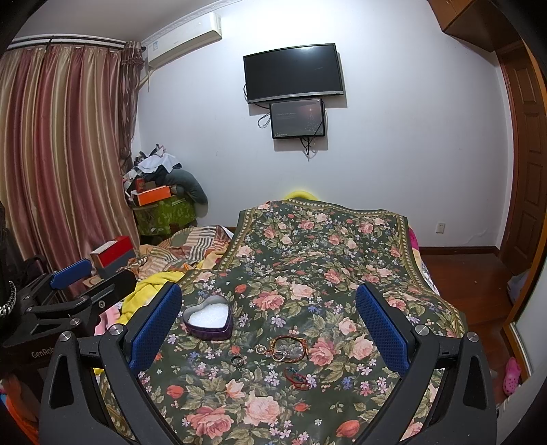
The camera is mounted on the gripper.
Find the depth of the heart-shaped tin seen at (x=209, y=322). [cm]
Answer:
~35.6 centimetres
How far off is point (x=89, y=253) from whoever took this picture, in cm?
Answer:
~129.9 centimetres
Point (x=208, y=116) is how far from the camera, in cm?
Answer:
~159.1 centimetres
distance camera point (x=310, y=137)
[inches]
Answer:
~54.5 inches
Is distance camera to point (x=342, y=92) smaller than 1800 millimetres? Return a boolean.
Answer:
True
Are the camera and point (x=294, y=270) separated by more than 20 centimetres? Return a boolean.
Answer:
True
